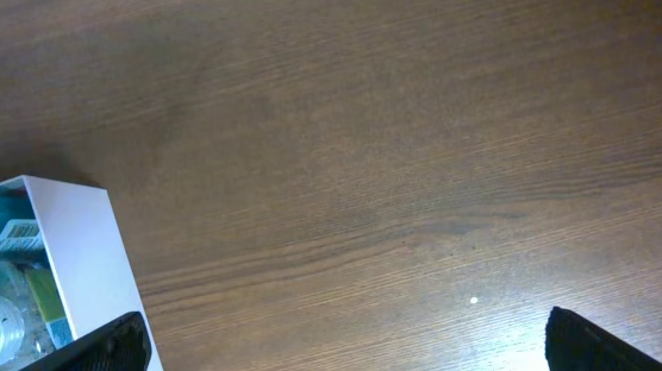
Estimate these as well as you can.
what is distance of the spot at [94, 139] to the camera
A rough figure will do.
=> Estimated at 35 cm.
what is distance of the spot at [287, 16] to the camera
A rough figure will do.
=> Estimated at 36 cm.
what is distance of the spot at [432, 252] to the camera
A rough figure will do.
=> Estimated at 33 cm.
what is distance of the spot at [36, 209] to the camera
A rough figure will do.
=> Estimated at 25 cm.
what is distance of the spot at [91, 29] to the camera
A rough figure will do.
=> Estimated at 36 cm.
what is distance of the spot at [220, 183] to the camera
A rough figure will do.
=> Estimated at 34 cm.
